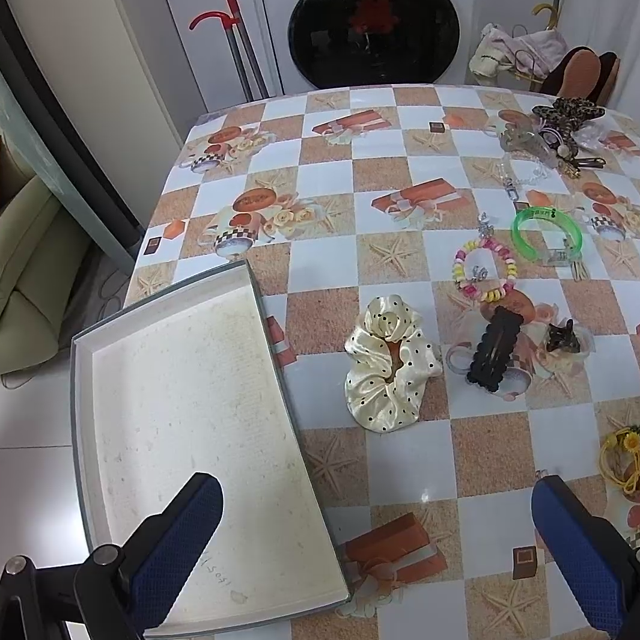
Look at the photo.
Query: If this picture were projected onto a translucent screen, which side would the black hair clip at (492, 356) be on for someone watching from behind it: right or left?
Result: left
Query: If I drag the black hair clip straight away from the cream scrunchie, which way does it move in the image, left or right?
Result: right
